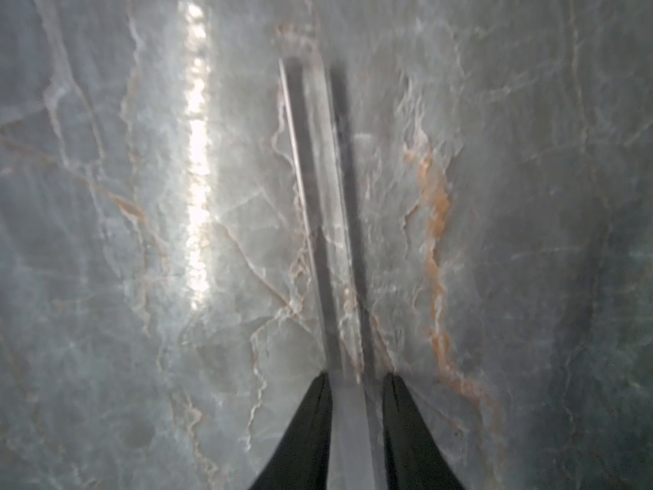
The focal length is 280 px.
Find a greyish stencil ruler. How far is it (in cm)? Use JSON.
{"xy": [303, 74], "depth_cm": 7.2}
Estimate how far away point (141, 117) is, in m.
0.07
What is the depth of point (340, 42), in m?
0.07
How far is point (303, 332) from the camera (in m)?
0.09
